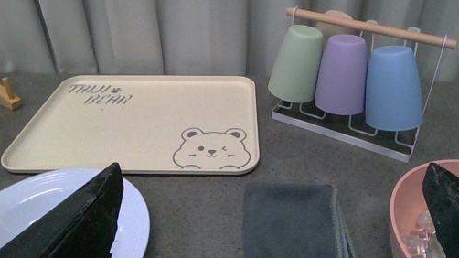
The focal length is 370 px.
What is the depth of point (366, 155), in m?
0.562
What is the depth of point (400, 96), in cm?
50.5
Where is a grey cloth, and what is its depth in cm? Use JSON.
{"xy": [297, 239], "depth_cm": 42.0}
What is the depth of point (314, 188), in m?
0.487
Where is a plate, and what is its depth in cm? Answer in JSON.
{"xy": [5, 214], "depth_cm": 42.2}
